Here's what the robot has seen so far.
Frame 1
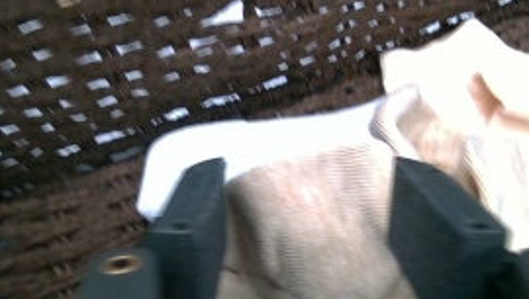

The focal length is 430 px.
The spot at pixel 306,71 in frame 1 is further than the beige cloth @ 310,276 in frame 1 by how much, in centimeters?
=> approx. 11.6 centimeters
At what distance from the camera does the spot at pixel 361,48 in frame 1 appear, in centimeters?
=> approx. 21.5 centimeters
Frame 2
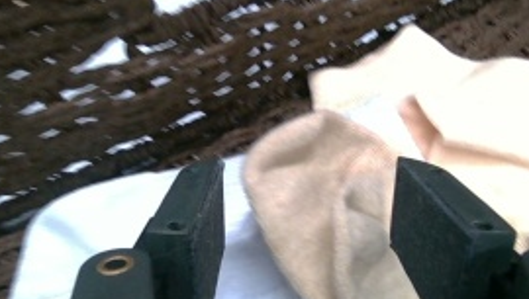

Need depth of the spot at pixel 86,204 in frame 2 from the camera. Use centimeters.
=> approx. 15.3 centimeters
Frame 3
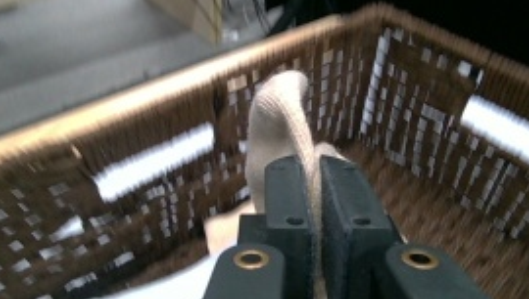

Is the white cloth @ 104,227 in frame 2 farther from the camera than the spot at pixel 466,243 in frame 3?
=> nope
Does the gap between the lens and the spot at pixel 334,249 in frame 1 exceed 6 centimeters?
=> yep
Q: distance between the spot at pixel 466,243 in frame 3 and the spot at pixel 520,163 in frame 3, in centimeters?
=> approx. 6.6 centimeters
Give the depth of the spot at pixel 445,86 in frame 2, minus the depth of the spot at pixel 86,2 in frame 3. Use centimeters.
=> -176.7 centimeters
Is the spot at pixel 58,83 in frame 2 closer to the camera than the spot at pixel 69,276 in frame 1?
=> yep
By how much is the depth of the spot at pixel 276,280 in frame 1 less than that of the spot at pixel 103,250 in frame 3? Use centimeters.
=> 14.2 centimeters
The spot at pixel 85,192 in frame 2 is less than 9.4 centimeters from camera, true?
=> nope
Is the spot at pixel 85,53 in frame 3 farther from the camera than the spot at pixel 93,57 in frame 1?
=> yep
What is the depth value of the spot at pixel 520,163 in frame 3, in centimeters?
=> approx. 26.8 centimeters
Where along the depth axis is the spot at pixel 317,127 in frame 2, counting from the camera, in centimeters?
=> approx. 13.4 centimeters
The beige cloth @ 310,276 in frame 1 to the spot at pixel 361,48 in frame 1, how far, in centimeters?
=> approx. 14.7 centimeters
